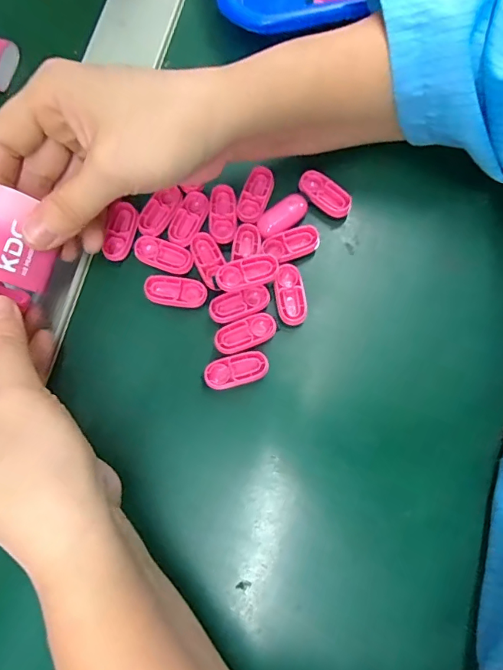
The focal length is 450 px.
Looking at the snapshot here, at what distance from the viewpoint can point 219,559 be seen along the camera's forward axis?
273 mm

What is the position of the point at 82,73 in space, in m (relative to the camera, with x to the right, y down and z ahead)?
(-0.073, -0.112, 0.192)

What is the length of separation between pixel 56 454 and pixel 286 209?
6.87 inches

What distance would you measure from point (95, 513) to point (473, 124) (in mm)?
249

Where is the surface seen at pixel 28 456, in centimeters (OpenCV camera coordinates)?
(-8.0, 4.4, 16.1)

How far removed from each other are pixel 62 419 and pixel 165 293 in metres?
0.10

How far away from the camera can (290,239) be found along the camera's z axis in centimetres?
25.5

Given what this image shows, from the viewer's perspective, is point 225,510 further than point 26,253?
Yes

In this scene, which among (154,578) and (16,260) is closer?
(154,578)

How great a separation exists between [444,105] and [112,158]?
0.16m

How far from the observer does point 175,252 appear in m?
0.25

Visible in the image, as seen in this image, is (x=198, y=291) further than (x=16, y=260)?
Yes

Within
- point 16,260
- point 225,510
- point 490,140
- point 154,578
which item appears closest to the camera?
point 154,578

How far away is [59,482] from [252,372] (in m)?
0.11

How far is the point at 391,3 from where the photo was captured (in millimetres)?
208

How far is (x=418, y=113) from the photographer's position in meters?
0.23

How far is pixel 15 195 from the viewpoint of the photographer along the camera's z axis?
0.20 metres

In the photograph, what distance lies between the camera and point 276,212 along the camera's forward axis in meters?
0.26

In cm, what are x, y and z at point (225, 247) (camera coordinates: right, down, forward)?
(-1.5, -5.1, 26.2)

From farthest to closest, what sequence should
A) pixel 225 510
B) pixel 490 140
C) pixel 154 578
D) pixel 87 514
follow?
pixel 225 510
pixel 490 140
pixel 154 578
pixel 87 514

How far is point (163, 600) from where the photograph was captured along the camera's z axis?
0.589 ft

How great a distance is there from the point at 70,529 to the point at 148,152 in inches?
5.91

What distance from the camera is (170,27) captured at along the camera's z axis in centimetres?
31.3
